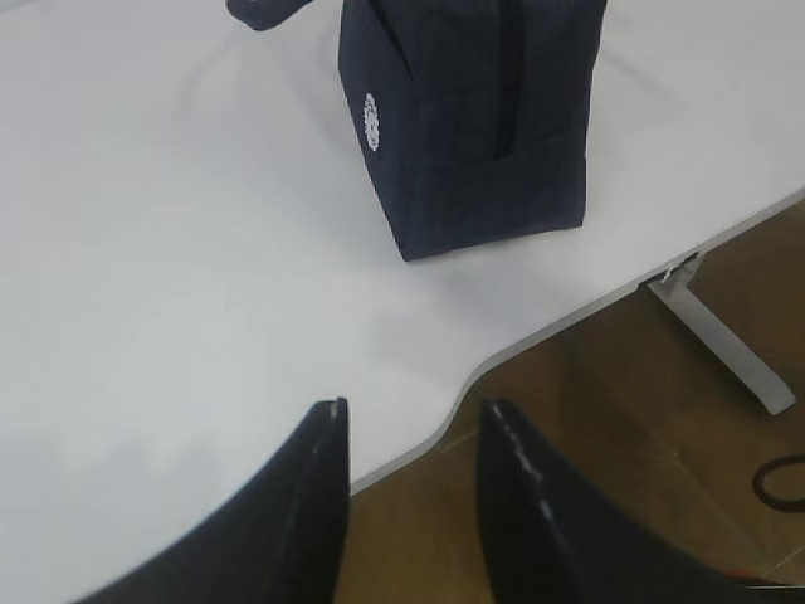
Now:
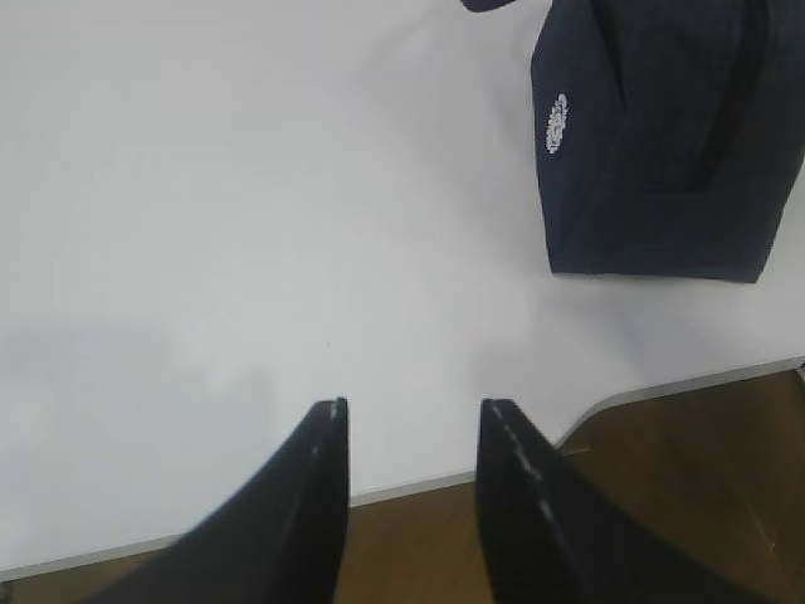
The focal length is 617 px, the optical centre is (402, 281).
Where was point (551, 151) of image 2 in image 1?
[374, 149]
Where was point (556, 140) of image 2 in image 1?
[375, 137]
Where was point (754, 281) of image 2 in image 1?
[580, 223]
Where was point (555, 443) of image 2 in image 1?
[446, 420]
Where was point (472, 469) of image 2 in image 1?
[374, 470]
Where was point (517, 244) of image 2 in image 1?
[367, 243]
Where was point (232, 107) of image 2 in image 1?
[39, 175]
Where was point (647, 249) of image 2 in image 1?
[481, 218]
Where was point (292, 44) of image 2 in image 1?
[91, 97]
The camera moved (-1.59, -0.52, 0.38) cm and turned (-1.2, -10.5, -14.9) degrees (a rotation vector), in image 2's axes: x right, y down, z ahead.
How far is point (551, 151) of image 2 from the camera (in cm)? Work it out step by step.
Match in image 1: (374, 149)
Lens distortion: small
With the camera's turn undone = (374, 149) rotated by (1.2, 10.5, 14.9) degrees = (524, 146)
Disparity in x = 524 - 551 = -27 px
Pixels from centre = 524 - 402 = 122 px
Depth = (focal length * move right - pixels from centre * move ahead) / disparity = (617 * (-1.59) - 122 * 0.38) / (-27) = (-981.03 - 46.36) / (-27) = -1027.39 / (-27) = 38.1 cm
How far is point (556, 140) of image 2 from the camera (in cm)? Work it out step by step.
Match in image 1: (375, 137)
Lens distortion: small
With the camera's turn undone = (375, 137) rotated by (1.2, 10.5, 14.9) degrees = (528, 134)
Disparity in x = 528 - 556 = -28 px
Pixels from centre = 528 - 402 = 126 px
Depth = (focal length * move right - pixels from centre * move ahead) / disparity = (617 * (-1.59) - 126 * 0.38) / (-28) = (-981.03 - 47.88) / (-28) = -1028.91 / (-28) = 36.7 cm
